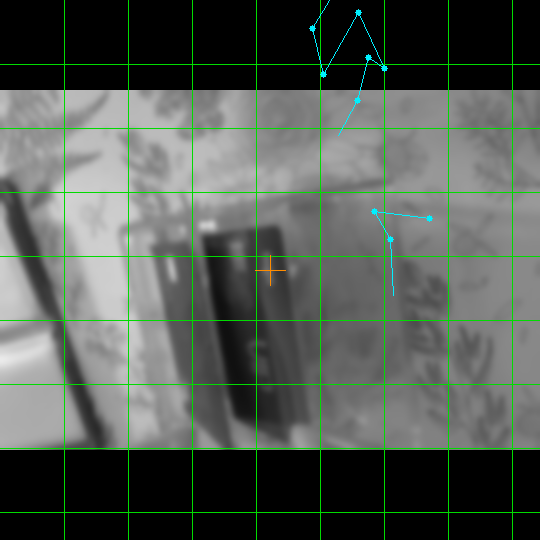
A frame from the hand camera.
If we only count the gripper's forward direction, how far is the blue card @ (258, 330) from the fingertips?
About 62 millimetres, forward only.
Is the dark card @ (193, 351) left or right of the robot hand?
Looks like left.
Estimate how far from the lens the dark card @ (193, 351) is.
Estimated at 168 millimetres.
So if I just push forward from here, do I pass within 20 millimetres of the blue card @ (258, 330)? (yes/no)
Yes
